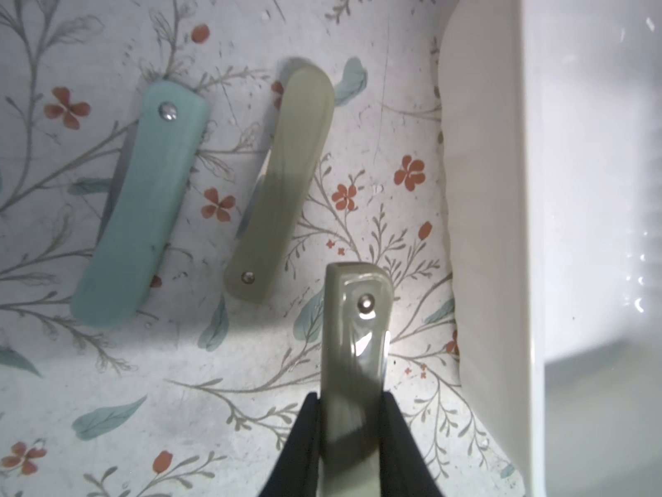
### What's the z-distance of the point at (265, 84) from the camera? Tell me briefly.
About 4.9 inches from the camera.

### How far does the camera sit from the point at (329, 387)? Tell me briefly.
About 3.4 inches.

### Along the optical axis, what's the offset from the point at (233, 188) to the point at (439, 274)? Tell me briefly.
by 0.9 inches

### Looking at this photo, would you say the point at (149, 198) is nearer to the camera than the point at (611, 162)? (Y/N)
Y.

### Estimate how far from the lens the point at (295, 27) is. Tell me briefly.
I'd say 4.8 inches.

